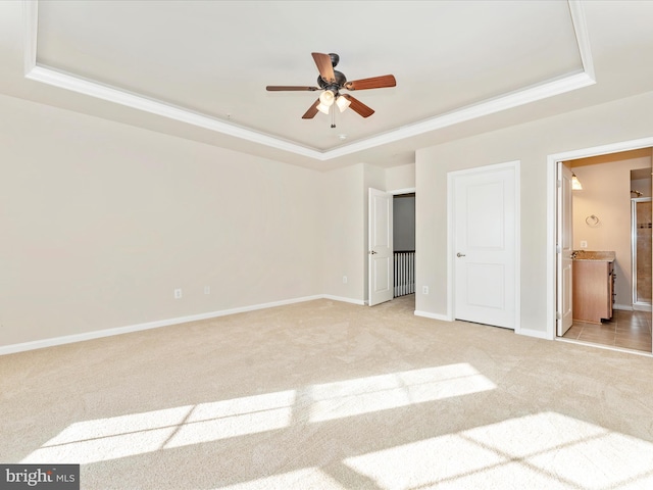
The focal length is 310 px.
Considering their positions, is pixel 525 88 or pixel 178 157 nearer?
pixel 525 88

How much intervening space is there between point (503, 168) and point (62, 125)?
17.4 ft

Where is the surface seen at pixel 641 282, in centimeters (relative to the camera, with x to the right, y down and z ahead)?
(517, 61, 509)

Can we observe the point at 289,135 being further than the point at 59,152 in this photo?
Yes

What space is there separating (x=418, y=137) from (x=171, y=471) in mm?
4308

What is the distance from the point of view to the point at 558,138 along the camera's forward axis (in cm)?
357

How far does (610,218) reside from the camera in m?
5.15

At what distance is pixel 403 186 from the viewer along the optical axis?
232 inches

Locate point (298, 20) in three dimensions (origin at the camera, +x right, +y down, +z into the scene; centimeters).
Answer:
(-21, -166, 230)

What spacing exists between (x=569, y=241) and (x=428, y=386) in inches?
126

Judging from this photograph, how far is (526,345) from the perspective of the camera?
3.38 m

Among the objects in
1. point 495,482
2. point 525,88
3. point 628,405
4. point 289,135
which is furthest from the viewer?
point 289,135

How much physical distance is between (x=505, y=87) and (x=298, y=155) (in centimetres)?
309

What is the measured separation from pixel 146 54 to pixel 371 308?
4.42 metres

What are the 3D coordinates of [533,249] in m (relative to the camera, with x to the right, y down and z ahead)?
(2.52, 0.06, 3.78)

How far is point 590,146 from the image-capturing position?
336 centimetres

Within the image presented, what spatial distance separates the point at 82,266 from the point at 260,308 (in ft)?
8.30

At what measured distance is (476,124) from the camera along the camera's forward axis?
380 cm

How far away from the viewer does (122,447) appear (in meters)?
1.73

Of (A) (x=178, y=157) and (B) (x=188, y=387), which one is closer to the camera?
(B) (x=188, y=387)

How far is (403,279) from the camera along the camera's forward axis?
268 inches

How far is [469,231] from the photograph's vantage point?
4367 millimetres

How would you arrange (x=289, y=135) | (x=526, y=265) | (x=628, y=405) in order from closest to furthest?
1. (x=628, y=405)
2. (x=526, y=265)
3. (x=289, y=135)
